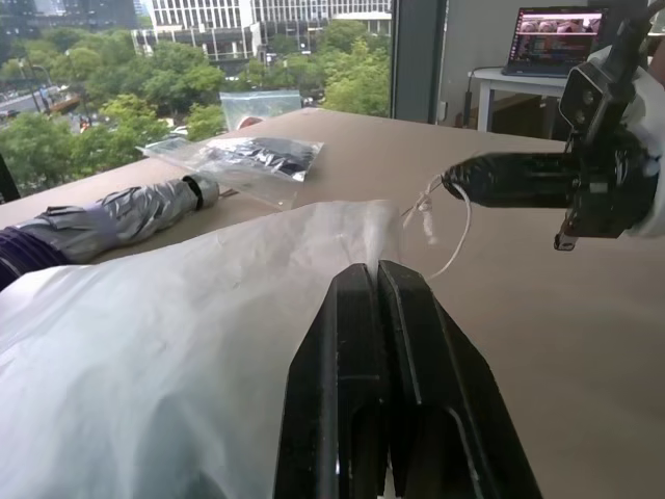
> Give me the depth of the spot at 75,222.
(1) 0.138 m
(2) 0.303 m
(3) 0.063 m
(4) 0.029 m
2
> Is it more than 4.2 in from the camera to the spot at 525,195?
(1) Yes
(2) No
1
